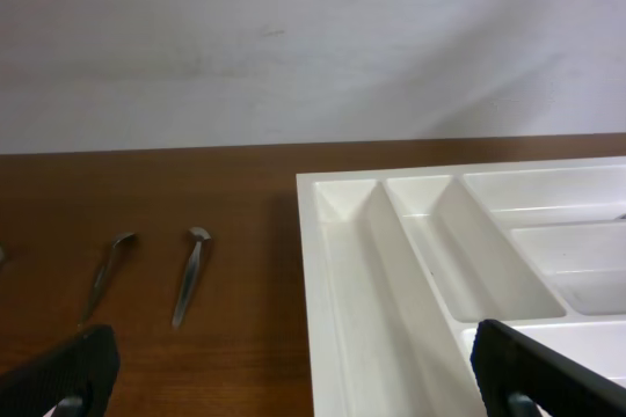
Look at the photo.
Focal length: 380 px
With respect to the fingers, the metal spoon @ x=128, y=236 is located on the left.
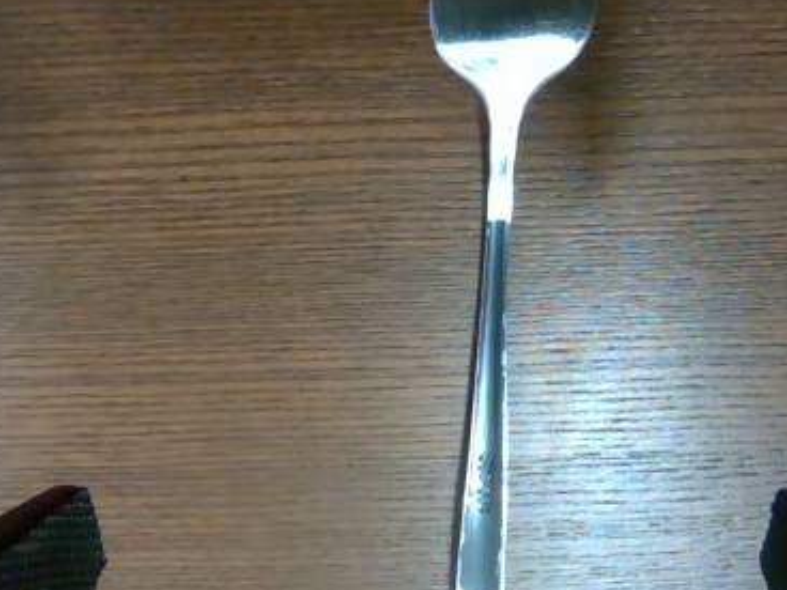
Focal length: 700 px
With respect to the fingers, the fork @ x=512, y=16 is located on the right.
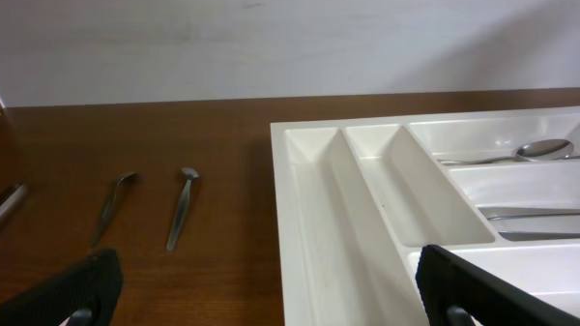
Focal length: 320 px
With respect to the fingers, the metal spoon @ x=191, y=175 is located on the left.
